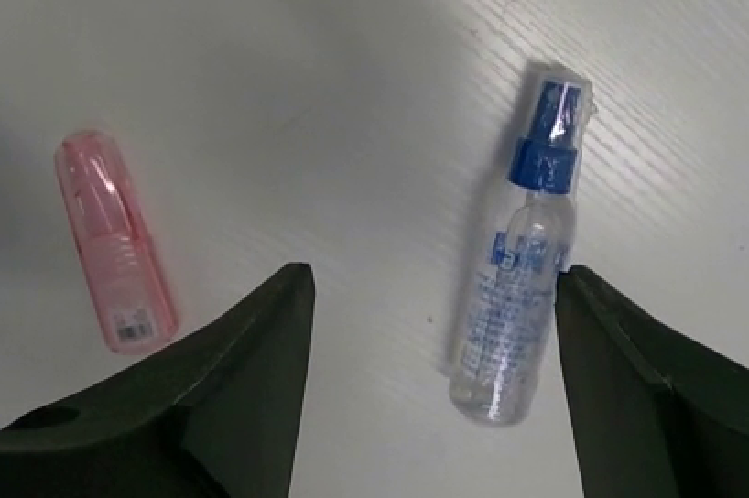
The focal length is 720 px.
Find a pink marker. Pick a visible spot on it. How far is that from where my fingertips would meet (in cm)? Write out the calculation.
Where the fingertips would meet: at (433, 278), depth ≈ 14.9 cm
Pink marker: at (116, 244), depth ≈ 26.3 cm
Forward = object depth - fingertip depth = 26.3 - 14.9 = 11.4 cm
Right of the fingertips ≈ -11.9 cm
Down from the fingertips ≈ 0.4 cm
Distance = √(forward² + right² + down²) = √(11.4² + (-11.9)² + 0.4²) = 16.5 cm
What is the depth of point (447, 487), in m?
0.304
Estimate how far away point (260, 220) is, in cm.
27.3
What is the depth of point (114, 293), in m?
0.265
